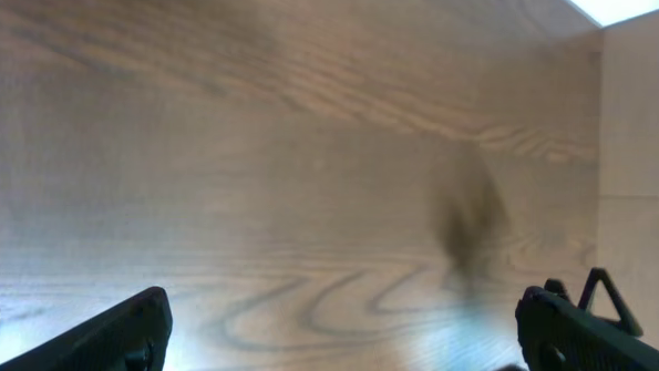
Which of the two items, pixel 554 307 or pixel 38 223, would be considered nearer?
pixel 554 307

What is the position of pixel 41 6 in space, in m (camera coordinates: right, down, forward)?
(-0.209, -0.130, 0.264)

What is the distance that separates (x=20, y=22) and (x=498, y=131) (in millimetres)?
614

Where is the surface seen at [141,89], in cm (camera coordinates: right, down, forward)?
(-15.6, -8.0, 30.1)

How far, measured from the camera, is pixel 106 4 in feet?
0.94

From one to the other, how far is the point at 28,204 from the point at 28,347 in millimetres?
103

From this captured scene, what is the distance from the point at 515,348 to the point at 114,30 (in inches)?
29.71

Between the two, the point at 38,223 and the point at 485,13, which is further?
the point at 485,13

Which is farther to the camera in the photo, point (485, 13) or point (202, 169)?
point (485, 13)

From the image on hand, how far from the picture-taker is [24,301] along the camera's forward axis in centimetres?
26.4

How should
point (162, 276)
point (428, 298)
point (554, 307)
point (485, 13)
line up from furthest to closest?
point (485, 13)
point (428, 298)
point (162, 276)
point (554, 307)

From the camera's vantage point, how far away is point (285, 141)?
376 mm

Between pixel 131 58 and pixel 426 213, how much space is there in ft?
1.28

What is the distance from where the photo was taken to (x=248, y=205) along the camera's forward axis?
35.7 centimetres

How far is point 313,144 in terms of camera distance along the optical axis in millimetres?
395

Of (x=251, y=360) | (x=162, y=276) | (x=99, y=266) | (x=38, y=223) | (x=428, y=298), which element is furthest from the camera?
(x=428, y=298)

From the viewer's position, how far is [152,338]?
92 mm

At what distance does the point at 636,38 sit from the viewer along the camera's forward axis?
0.80m

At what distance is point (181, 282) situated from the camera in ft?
1.06

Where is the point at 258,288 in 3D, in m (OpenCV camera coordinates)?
(-0.071, 0.103, 0.364)

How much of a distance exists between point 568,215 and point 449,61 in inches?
19.21

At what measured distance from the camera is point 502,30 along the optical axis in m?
0.60

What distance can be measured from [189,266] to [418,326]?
32.7 centimetres
